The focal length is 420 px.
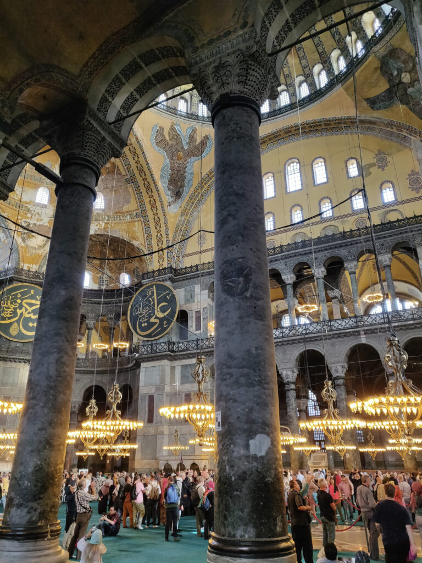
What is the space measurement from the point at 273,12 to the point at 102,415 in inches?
800

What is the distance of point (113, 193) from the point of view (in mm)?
18391

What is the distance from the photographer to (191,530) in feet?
25.4

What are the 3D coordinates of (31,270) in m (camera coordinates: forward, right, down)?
(17.20, -7.45, -0.44)

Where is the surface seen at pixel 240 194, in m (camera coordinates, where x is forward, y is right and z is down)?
(3.34, 0.24, -0.70)

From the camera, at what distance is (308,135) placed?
1662 centimetres

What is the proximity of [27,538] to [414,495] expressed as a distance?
6.35 meters

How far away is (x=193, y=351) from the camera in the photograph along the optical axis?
15.7 metres

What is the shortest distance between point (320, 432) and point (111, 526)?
47.4 ft

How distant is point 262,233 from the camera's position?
3307 mm

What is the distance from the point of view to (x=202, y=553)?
18.6ft

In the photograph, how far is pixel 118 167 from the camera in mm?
17703

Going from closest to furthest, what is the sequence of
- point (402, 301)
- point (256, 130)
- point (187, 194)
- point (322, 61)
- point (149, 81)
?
point (256, 130)
point (149, 81)
point (322, 61)
point (187, 194)
point (402, 301)

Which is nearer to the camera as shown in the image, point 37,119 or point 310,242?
point 37,119

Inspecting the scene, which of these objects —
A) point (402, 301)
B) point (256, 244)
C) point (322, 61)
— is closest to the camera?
point (256, 244)

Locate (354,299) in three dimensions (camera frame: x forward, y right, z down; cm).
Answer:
(1409, 487, 62)

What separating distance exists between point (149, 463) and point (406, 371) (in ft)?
37.7

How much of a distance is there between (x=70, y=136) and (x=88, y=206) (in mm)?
995

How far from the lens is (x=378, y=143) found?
15102 mm

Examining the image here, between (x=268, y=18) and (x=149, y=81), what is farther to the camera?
(x=149, y=81)

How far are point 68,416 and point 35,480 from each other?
0.61 metres

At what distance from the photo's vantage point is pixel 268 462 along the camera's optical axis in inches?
103

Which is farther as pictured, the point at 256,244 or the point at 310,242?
the point at 310,242
